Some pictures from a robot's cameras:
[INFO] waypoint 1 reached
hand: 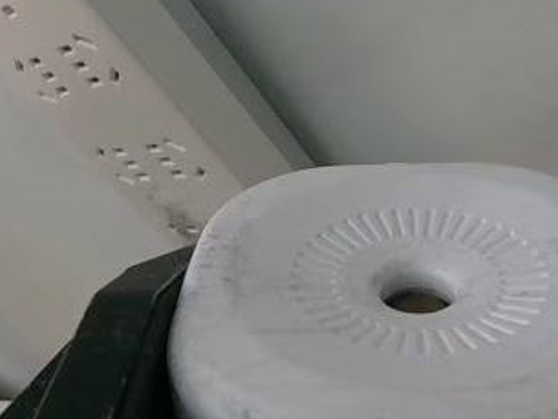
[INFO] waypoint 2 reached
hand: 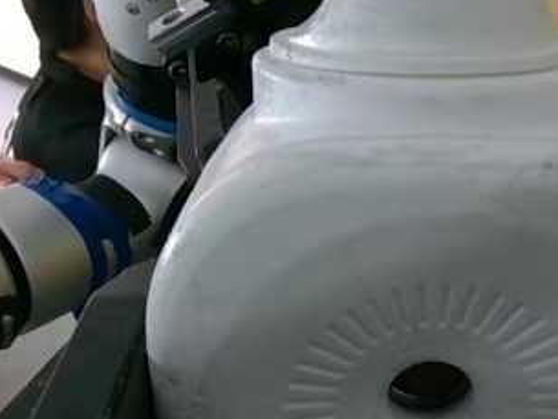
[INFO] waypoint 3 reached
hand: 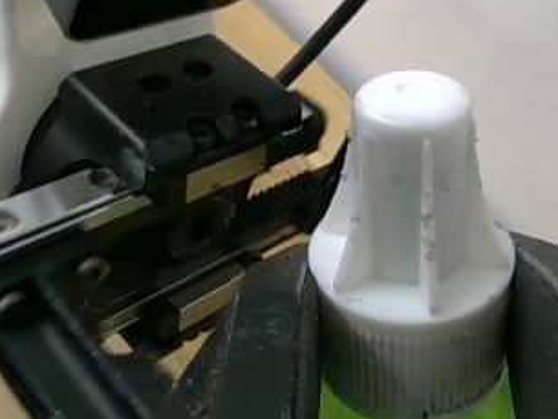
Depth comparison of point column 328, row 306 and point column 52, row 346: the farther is point column 52, row 346.
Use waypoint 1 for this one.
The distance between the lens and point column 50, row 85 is 26.6 centimeters.
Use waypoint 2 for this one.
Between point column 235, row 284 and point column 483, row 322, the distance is 2.3 centimeters.
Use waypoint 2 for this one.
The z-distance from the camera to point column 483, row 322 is 6.6 centimeters.
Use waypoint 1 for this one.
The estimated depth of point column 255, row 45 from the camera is 26.6 centimeters.
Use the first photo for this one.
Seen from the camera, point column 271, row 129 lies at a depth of 26.7 centimeters.
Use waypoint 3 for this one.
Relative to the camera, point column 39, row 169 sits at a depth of 14.8 centimeters.
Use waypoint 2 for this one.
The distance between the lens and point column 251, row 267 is 6.5 centimeters.
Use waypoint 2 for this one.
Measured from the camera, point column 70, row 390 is 6.8 centimeters away.
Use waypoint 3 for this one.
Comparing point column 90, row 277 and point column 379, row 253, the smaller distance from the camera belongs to point column 379, row 253.
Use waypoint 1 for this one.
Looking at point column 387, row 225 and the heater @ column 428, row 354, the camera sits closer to the heater @ column 428, row 354.
